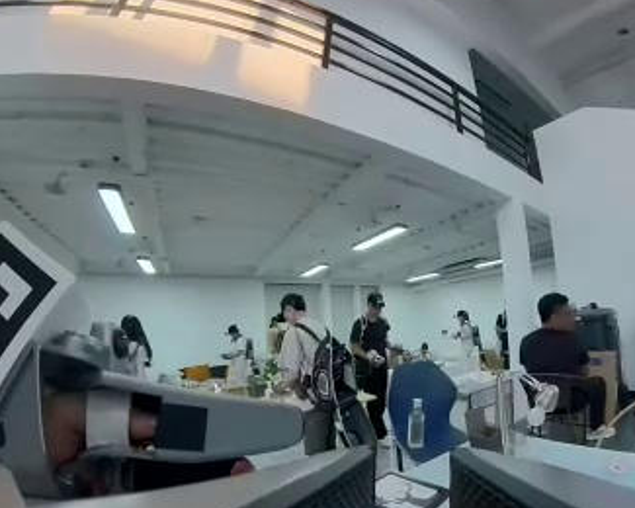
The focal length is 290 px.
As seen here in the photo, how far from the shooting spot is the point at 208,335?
6298mm

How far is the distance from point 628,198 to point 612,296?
1.109m

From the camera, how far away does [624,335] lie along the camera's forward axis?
1.808 meters

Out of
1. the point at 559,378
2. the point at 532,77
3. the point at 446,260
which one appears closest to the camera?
the point at 559,378

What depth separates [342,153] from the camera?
268.0 centimetres

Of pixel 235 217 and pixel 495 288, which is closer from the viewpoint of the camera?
pixel 235 217

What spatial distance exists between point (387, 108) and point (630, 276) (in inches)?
112.95

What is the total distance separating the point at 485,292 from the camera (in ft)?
18.661

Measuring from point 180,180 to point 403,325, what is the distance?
4.804m

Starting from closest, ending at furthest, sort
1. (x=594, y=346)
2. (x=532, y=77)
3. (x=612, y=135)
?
(x=594, y=346) < (x=612, y=135) < (x=532, y=77)

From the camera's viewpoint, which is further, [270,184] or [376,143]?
[270,184]

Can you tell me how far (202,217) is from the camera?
4.051m

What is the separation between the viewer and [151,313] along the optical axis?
607.6 centimetres

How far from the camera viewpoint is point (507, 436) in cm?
62.4

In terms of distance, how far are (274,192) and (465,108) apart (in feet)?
7.694

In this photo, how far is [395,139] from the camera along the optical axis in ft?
6.941

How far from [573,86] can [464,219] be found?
4.325 metres

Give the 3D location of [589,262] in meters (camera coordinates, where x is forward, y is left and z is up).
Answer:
(2.346, -2.914, 0.020)

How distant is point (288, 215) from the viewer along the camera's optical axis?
412.6 cm

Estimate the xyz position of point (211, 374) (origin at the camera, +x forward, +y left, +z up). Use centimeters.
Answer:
(577.2, 220.5, -229.6)

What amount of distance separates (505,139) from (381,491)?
4047 mm

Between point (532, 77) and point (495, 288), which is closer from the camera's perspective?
point (532, 77)

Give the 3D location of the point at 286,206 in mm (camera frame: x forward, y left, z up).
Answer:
(3815, 391, 589)
